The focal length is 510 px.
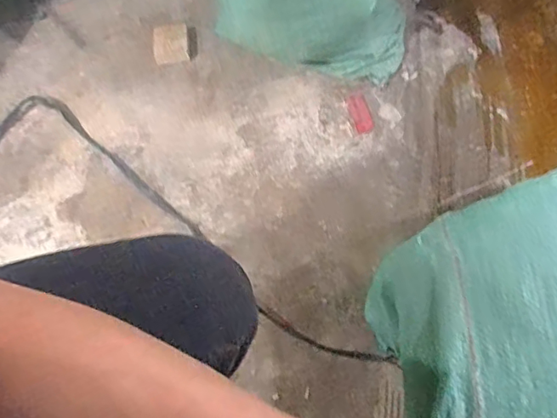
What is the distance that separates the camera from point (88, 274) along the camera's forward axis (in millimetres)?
412

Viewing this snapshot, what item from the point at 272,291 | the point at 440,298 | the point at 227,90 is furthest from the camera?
the point at 227,90

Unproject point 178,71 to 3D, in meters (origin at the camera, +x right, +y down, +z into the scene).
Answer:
(-0.173, -0.239, 0.919)

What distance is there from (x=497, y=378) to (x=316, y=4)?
1.749ft

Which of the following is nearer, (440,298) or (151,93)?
(440,298)

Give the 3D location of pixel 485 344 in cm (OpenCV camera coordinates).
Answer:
(21.0, 13.8, 50.2)

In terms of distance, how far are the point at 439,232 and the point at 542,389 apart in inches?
7.43

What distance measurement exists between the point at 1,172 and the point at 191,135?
310 mm

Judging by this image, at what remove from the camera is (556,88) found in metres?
0.800

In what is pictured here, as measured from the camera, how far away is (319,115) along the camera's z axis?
83.9 centimetres

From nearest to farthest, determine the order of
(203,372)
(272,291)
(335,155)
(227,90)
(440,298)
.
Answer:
(203,372) → (440,298) → (272,291) → (335,155) → (227,90)

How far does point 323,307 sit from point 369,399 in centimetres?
13.2

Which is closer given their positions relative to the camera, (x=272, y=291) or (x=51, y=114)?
(x=272, y=291)

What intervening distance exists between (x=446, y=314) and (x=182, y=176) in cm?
46.9

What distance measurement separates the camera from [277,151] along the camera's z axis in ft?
2.669

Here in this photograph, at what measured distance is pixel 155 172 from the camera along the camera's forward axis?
83.7 centimetres

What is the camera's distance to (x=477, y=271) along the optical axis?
0.533m

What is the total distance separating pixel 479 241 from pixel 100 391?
0.415 metres

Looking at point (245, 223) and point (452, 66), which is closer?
point (245, 223)

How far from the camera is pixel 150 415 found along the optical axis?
0.290 m

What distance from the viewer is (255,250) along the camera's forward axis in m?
0.746

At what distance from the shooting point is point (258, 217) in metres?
0.770

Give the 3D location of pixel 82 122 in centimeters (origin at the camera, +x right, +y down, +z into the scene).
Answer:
(-33.0, -14.7, 90.9)
